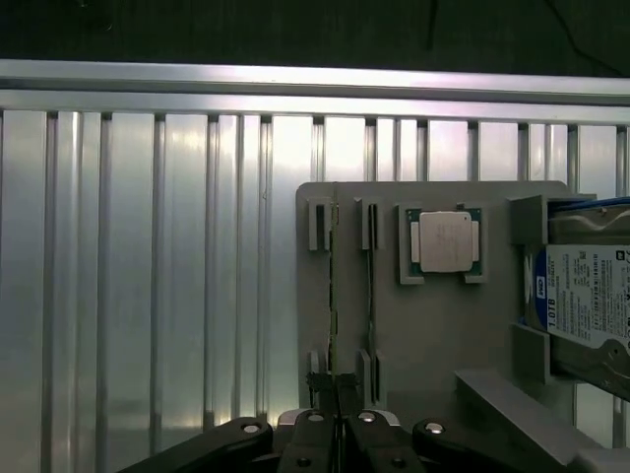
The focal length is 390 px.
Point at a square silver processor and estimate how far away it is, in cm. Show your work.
Position in the image: (447, 246)
Edges: (447, 212), (447, 272)
Apparent size = 272 − 212 = 60 px
True size ≈ 4.3 cm
Depth = focal length × true size / apparent size = 390 × 4.3 / 60 = 27.9 cm
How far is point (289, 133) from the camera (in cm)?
29.2
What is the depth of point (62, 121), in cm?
28.6
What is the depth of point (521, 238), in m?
0.278
